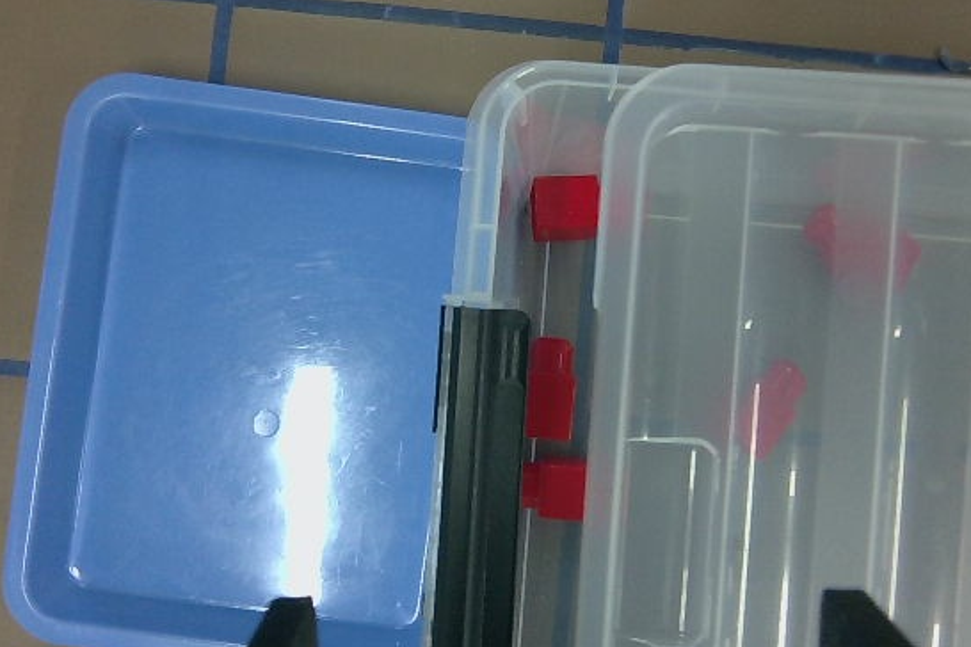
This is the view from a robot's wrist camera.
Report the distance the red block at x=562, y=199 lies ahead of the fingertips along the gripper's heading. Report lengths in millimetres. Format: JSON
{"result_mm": 310}
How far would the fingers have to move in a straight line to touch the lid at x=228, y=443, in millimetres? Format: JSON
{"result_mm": 376}
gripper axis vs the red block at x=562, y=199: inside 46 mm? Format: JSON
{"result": false}
